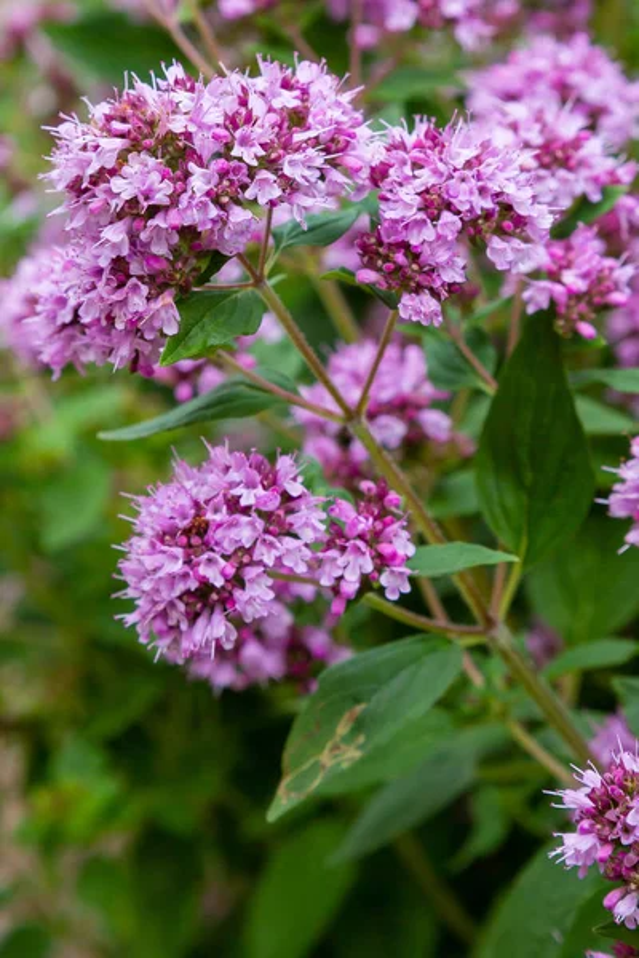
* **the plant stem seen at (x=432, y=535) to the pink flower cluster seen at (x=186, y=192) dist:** 0.056 metres.
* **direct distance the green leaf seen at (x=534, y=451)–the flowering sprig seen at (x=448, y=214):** 0.042 metres.
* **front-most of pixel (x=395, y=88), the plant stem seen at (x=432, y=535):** The plant stem seen at (x=432, y=535).
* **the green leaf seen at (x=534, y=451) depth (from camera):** 0.230 metres.
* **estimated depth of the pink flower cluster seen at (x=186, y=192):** 0.195 metres.
